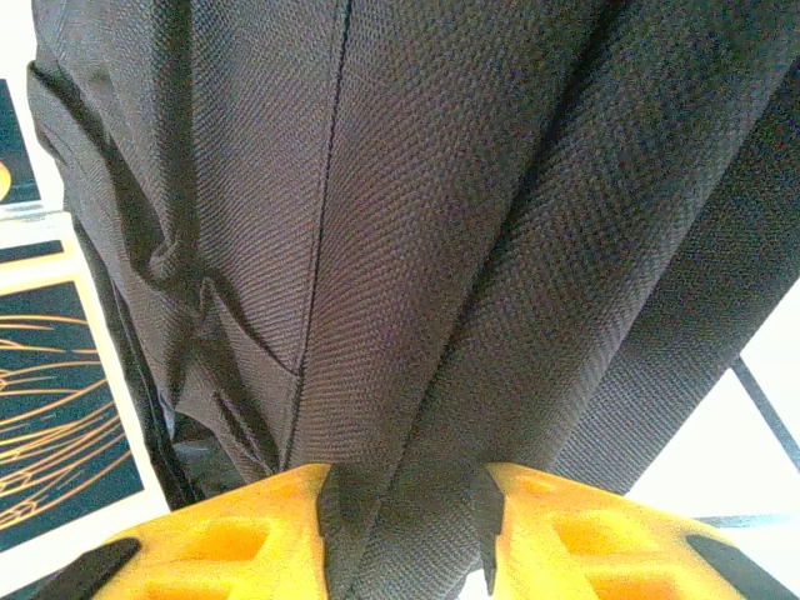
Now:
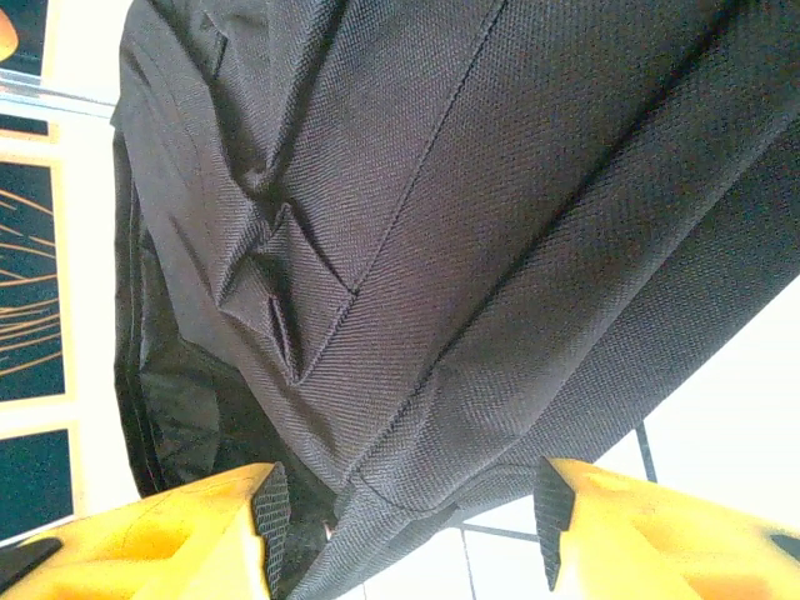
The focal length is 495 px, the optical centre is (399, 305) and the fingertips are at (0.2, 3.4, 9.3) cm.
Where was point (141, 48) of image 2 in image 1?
[49, 127]
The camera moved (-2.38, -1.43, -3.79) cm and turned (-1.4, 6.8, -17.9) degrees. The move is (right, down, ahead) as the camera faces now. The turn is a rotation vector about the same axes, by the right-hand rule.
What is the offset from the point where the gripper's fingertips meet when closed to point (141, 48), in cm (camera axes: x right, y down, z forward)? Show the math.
In image 1: (49, 127)
Lens distortion: small
Without the rotation = (49, 127) rotated by (1.4, -6.8, 17.9) degrees = (33, -23)
Disparity in x = 33 - 141 = -108 px
Pixels from centre = 33 - 399 = -366 px
Depth = (focal length * move right - pixels from centre * move ahead) / disparity = (495 * (-2.38) - (-366) * (-3.79)) / (-108) = (-1178.1 - 1387.14) / (-108) = -2565.24 / (-108) = 23.8 cm
Right of the camera: about -12.6 cm
Down from the camera: about -12.5 cm
Offset = (right, down, depth) - fingertips = (-12.6, -12.5, 23.8) - (0.2, 3.4, 9.3) = (-12.8, -15.9, 14.5) cm
If I closed now, would that point be between the fingertips? no
